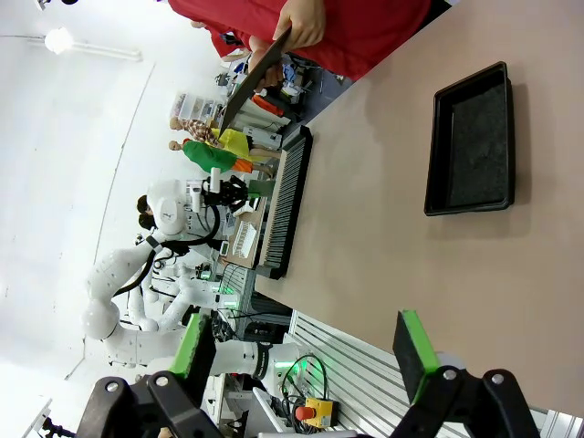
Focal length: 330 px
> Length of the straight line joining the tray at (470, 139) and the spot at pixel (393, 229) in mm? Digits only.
201
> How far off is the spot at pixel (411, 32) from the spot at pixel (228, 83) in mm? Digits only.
5258
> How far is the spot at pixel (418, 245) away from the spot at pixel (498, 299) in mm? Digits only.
168
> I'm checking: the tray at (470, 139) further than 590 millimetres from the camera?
No.
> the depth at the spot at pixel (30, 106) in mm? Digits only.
4016
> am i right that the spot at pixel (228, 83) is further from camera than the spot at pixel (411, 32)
Yes.
